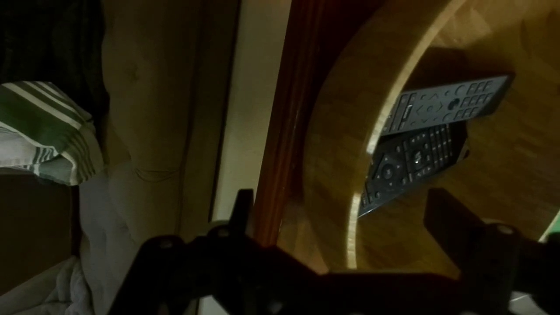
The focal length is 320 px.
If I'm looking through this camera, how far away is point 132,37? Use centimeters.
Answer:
about 57.4 centimeters
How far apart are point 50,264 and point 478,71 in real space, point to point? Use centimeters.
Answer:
about 101.9 centimeters
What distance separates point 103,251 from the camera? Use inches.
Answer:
about 30.9 inches
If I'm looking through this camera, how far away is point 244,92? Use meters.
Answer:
about 0.614 meters
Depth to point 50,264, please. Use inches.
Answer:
about 33.0 inches
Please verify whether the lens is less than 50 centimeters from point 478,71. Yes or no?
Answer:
yes
